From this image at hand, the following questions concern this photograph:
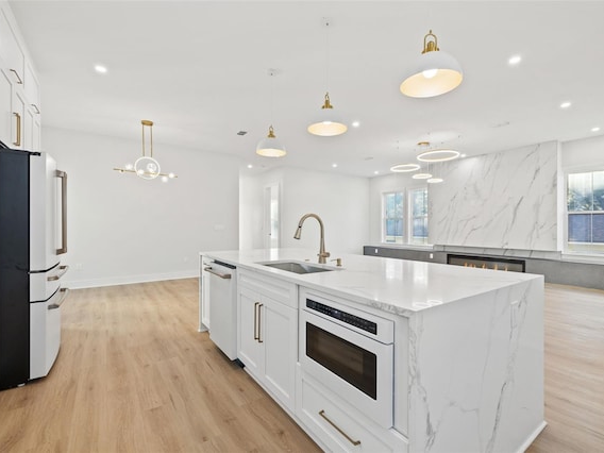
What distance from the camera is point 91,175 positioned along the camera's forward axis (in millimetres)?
5880

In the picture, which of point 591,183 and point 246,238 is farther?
point 246,238

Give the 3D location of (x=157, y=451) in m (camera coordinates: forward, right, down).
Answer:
(1.61, -0.75, 1.18)

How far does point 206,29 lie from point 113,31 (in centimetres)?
86

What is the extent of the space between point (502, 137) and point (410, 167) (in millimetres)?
1823

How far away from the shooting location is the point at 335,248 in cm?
943

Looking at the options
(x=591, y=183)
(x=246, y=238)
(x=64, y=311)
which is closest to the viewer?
(x=64, y=311)

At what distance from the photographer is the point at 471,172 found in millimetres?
7083

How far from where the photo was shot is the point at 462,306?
1203 millimetres

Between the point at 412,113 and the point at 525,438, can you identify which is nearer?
the point at 525,438

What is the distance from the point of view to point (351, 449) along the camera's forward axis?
1.32 metres

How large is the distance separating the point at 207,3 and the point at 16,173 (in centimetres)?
189

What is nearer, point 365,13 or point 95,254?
point 365,13

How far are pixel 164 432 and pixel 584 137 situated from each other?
7780 mm

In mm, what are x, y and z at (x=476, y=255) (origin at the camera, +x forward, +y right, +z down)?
(6887, 4120, 688)

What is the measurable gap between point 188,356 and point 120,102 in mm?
3658

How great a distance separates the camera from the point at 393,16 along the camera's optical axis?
95.1 inches

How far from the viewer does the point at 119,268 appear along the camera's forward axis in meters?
6.10

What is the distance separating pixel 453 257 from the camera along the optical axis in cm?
740

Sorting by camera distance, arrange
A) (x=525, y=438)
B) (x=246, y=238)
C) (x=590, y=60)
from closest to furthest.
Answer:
(x=525, y=438) → (x=590, y=60) → (x=246, y=238)

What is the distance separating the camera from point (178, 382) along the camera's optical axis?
2325 millimetres

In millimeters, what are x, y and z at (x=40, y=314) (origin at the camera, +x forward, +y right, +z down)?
(2334, -1951, 659)

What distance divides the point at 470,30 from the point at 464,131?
299cm
